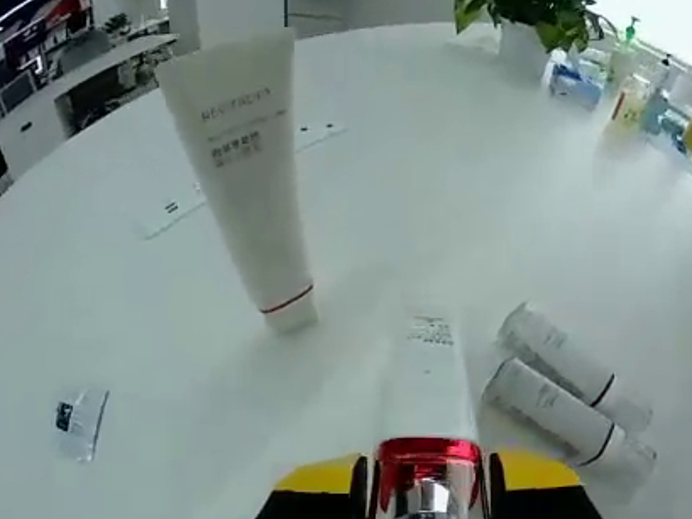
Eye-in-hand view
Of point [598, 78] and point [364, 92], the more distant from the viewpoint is point [598, 78].
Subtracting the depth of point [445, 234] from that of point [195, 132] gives -17.1 cm.
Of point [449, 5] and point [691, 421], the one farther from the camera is point [449, 5].
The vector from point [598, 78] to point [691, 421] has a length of 101.6 cm.
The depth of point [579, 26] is 57.0 cm.
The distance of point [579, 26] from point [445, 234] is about 73.5 cm.
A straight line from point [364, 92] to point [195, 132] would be 48.3 cm long.
